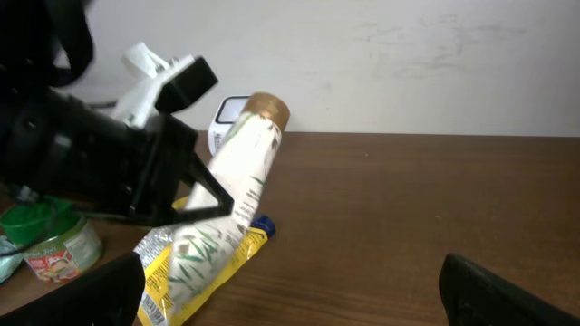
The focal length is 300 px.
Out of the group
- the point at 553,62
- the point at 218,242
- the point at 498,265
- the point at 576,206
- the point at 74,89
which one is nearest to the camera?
the point at 218,242

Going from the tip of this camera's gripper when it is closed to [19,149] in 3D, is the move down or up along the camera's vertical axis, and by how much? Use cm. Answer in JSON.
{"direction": "up", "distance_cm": 4.1}

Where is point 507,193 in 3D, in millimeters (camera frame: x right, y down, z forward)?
(301, 43, 399)

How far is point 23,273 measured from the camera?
34.2cm

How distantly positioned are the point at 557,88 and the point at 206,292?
631 millimetres

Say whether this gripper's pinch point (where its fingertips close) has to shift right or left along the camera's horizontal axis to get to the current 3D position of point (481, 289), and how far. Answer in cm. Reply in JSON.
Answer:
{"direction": "right", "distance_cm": 4.9}

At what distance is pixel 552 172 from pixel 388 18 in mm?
351

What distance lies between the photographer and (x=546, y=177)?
426mm

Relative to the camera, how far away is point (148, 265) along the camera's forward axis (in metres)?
0.297

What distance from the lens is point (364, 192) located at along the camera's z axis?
43.0cm

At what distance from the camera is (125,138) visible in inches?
7.12

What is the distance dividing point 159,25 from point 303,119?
0.359 metres

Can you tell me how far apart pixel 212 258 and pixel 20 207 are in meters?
0.238

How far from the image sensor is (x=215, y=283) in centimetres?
29.9

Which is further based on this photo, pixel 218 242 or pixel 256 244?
pixel 256 244

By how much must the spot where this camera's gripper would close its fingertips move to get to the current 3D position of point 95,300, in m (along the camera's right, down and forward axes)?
(-0.048, 0.000, -0.022)

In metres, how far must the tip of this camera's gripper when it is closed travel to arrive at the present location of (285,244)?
0.262

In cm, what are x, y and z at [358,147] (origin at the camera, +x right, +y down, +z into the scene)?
(13.6, -2.8, 56.2)

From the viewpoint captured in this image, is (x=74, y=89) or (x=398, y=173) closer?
(x=398, y=173)

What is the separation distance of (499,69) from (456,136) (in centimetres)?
13.4

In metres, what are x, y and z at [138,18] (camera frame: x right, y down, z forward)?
(-0.314, -0.302, 0.613)

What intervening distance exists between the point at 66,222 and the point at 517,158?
0.634 metres

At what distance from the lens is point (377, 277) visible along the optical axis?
11.65 inches

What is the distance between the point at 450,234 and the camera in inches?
13.39

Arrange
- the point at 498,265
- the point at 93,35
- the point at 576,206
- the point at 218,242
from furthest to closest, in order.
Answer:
the point at 93,35 → the point at 576,206 → the point at 498,265 → the point at 218,242

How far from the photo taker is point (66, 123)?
0.156 m

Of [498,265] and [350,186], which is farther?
[350,186]
